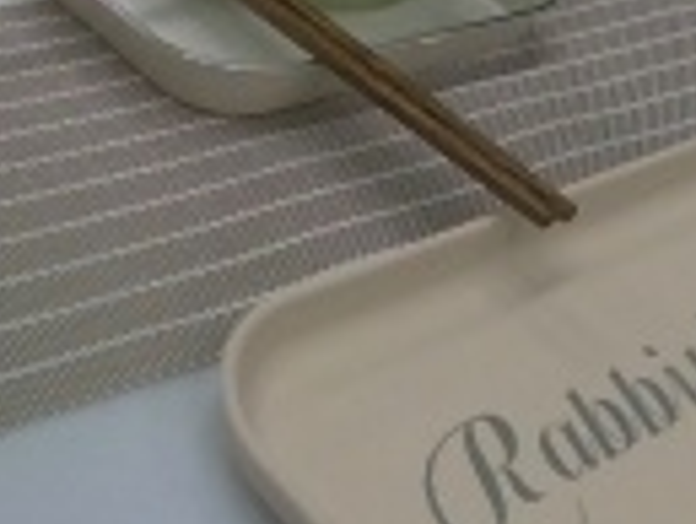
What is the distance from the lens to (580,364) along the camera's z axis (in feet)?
0.858

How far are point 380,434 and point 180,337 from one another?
45 mm

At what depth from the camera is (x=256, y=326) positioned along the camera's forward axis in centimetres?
22.8

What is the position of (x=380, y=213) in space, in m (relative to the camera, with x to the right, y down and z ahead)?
(0.006, -0.012, 0.292)

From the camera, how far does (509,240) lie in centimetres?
28.5

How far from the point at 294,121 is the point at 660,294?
0.099 metres

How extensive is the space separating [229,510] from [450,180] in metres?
0.130

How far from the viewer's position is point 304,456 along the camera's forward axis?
8.60 inches

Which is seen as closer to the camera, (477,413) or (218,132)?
(477,413)

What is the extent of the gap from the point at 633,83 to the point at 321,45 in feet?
0.385

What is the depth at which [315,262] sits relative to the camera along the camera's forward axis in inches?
10.65

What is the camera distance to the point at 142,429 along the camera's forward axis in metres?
0.218

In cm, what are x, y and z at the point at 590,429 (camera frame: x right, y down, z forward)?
(4.6, 3.3, 24.6)

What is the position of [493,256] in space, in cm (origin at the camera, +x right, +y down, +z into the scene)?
(3.2, -0.1, 28.1)

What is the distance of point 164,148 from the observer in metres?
0.293

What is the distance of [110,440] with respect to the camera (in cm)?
21.3

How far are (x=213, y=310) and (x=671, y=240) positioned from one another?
122mm

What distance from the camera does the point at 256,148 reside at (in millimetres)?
302

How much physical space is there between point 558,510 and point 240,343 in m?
0.065
